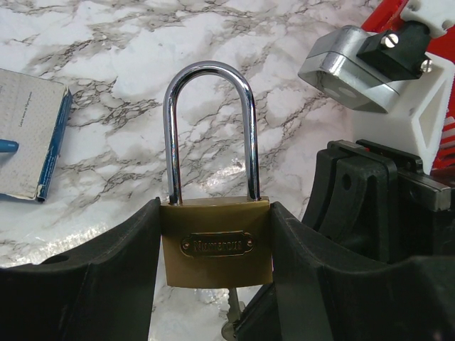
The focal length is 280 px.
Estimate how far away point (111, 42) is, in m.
0.327
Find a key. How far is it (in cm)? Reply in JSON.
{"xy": [231, 312], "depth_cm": 16.0}
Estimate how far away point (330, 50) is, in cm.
12.3
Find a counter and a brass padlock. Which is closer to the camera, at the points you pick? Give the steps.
Counter: pixel (106, 142), depth ≈ 29.9 cm
Brass padlock: pixel (215, 241), depth ≈ 13.7 cm
Depths: 13.7 < 29.9
Closer: brass padlock
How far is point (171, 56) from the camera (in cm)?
34.9
